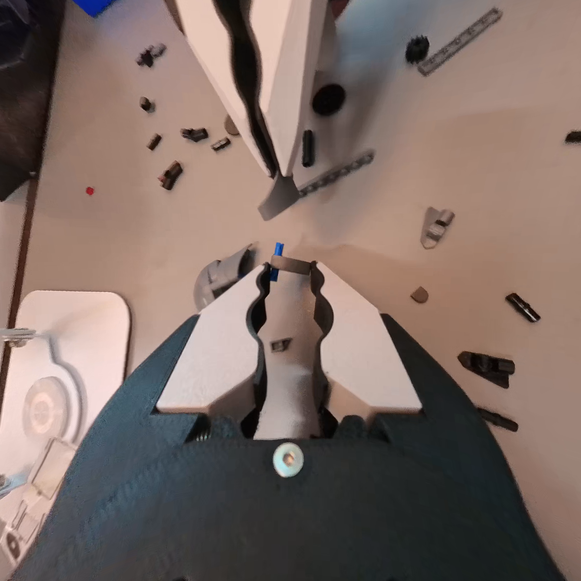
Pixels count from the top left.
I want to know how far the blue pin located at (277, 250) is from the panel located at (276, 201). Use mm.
37
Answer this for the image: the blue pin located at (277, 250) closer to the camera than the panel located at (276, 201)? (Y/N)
N.
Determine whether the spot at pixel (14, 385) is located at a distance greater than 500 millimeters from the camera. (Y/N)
N.
